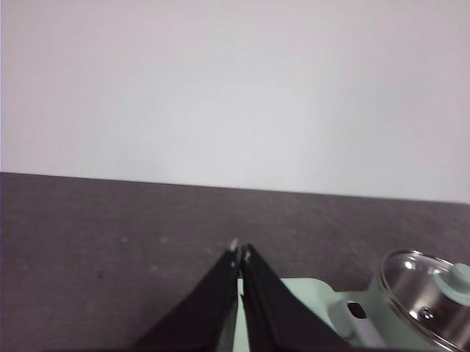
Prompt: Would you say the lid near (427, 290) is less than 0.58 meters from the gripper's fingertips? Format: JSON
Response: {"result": true}

